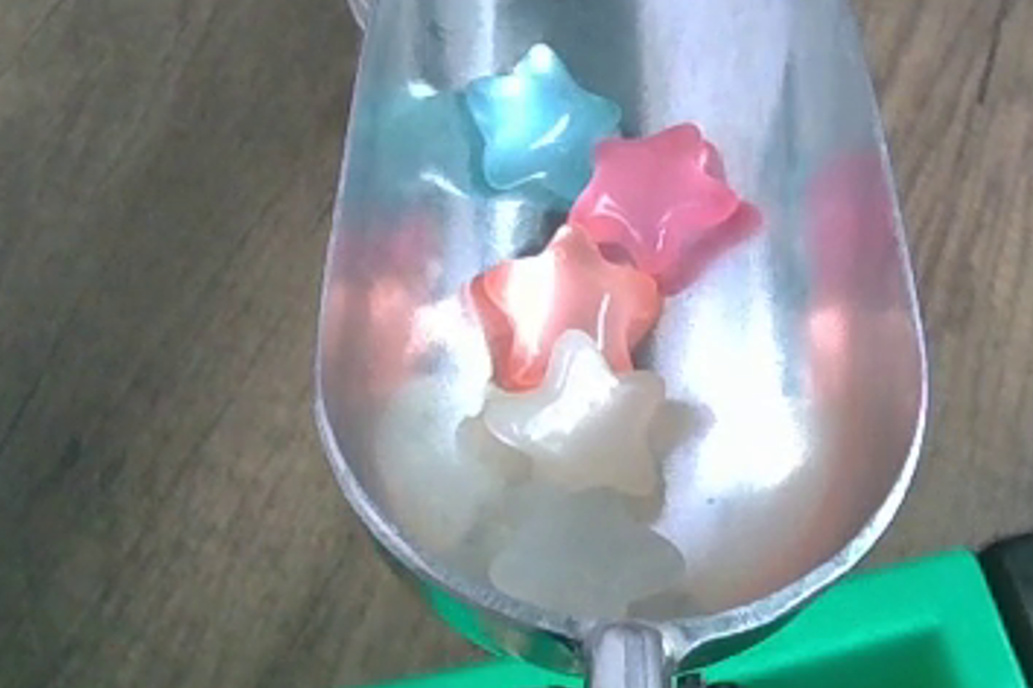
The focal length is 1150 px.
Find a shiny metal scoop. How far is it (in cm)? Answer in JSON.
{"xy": [701, 16], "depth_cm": 13.7}
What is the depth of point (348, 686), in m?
0.228
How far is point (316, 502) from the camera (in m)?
0.243
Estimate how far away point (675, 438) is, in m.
0.112
